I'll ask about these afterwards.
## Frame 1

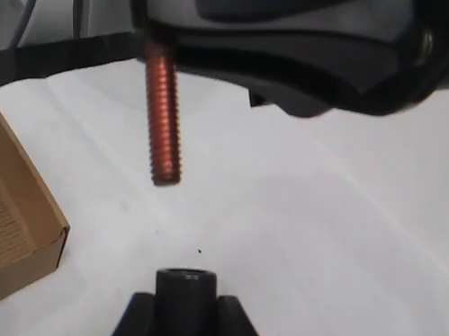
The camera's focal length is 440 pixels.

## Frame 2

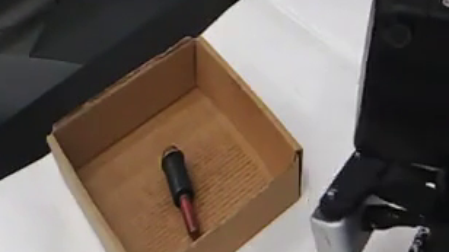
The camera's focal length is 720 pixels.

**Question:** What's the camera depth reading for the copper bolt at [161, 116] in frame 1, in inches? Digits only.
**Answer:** 4.2

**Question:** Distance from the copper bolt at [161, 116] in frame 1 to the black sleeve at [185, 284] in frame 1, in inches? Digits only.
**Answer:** 1.7

